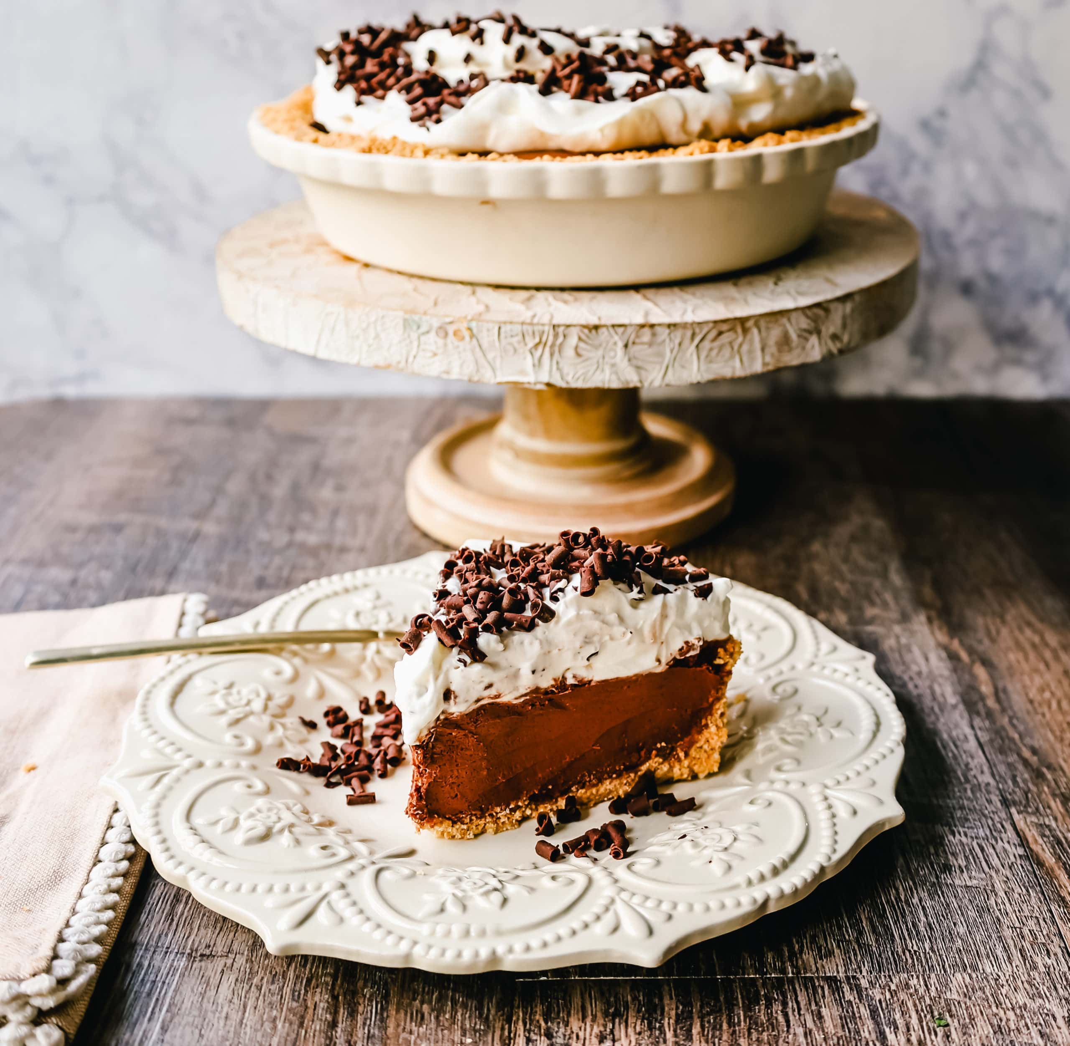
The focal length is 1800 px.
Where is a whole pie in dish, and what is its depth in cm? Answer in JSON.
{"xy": [566, 151], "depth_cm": 70.9}
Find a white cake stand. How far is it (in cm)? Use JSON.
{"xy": [575, 364], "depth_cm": 69.6}
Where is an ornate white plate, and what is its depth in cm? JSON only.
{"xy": [501, 878], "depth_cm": 56.2}
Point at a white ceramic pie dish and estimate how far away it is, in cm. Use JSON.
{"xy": [570, 209], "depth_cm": 70.4}
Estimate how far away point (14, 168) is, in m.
0.98
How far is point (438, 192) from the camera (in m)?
0.70
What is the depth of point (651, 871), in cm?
56.1
